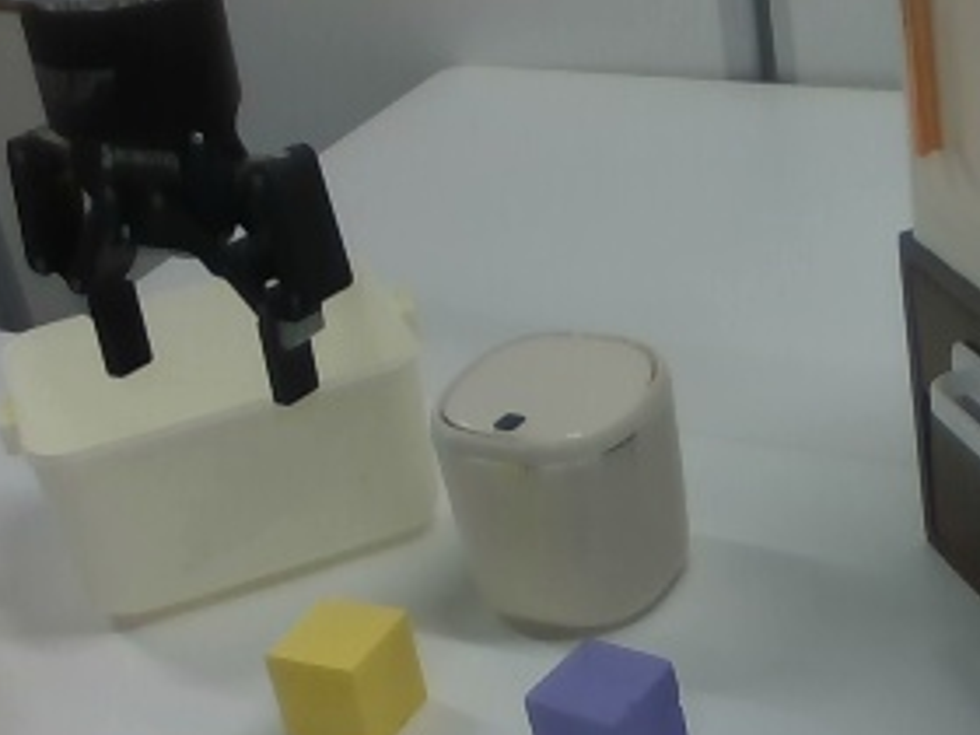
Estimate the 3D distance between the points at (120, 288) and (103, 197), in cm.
6.3
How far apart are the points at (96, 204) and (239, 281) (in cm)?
6.8
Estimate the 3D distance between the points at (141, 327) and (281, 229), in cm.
12.9
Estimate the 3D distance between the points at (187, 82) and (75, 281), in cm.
12.4
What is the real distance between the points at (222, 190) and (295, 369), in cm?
7.6
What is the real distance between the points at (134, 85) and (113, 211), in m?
0.066
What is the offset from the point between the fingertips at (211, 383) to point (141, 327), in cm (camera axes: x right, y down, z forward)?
-3.4, -2.5, 2.0
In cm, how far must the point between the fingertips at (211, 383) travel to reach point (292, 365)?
5.7
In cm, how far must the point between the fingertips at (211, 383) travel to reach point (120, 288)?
5.7
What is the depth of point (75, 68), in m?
0.786
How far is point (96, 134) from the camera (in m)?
0.796
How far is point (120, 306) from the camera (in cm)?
89.1
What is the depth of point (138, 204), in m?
0.839
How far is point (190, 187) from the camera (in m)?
0.820
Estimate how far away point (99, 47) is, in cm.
77.9
